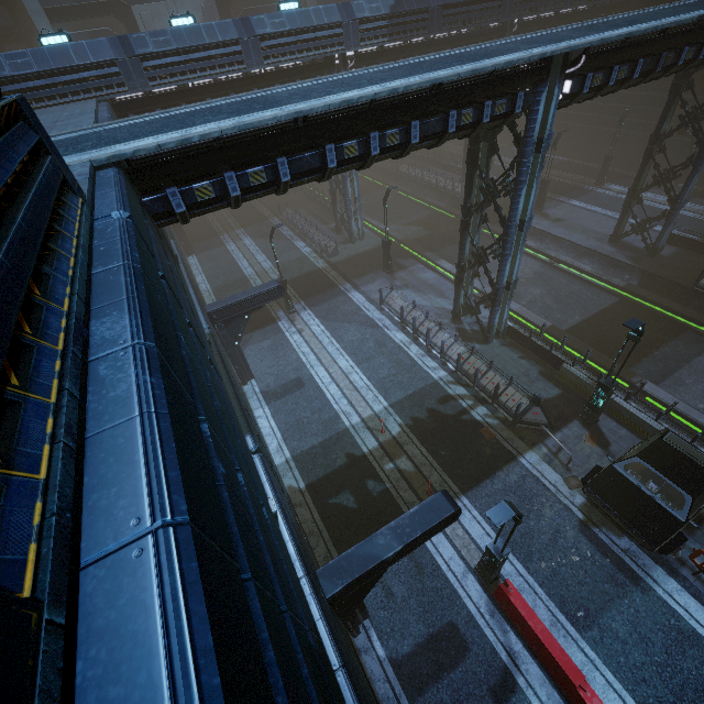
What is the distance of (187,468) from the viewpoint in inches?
79.8

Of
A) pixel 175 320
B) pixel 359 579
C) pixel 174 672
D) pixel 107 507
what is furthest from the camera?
pixel 359 579

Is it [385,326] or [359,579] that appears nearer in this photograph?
[359,579]

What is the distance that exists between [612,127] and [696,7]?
22130 mm

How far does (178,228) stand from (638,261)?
1332 inches

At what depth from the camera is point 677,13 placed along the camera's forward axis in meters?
13.3

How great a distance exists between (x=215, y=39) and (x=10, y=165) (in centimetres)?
2093

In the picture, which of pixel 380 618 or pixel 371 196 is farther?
pixel 371 196

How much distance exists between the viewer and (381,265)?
85.2ft

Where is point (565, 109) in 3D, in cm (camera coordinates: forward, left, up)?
(3553, -2160, 2448)

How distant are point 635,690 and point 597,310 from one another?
18231 millimetres

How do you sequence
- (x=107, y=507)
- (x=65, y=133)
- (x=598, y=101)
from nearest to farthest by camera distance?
1. (x=107, y=507)
2. (x=65, y=133)
3. (x=598, y=101)

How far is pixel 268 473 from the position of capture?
839cm

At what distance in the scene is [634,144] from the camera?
31953 millimetres

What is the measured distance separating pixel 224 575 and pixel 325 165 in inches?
386

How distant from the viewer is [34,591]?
128 cm

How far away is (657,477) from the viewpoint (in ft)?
37.7

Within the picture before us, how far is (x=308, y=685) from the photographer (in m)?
2.59

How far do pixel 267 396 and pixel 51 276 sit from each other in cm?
1569

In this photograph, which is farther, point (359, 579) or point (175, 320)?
point (359, 579)

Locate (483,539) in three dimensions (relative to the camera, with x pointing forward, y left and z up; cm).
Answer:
(1212, -453, -646)

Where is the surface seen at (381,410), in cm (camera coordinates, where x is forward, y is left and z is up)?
(1653, -137, -276)

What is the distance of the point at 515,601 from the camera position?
1005cm
